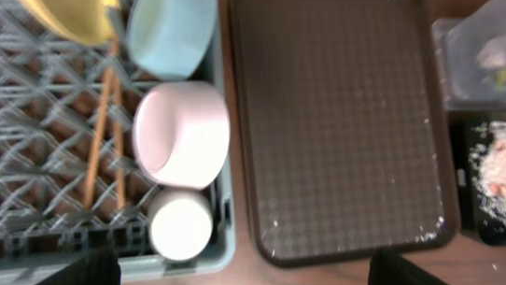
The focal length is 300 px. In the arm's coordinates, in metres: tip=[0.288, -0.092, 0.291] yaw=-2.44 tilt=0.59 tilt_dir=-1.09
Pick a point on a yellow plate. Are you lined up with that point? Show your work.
Yellow plate: pixel (68, 8)
Going straight down, the gripper lands at: (207, 217)
Offset right in the image ≈ -0.144 m
Offset up in the image ≈ 0.206 m
Image right, in the arm's axes = (cos(yaw), sin(yaw)) = (cos(-2.44), sin(-2.44)) = (-0.764, -0.645)
Image up, in the arm's axes = (-sin(yaw), cos(yaw)) = (0.645, -0.764)
Move = offset right · image right + offset up · image up = -0.144 · (-0.764, -0.645) + 0.206 · (0.645, -0.764) = (0.243, -0.065) m
Goal = tip + move = (0.288, -0.092) + (0.243, -0.065) = (0.531, -0.157) m
Length of the move = √(0.243² + (-0.065)²) = 0.252 m
Lined up (within 0.02 m)? 0.252 ≥ 0.02, so no
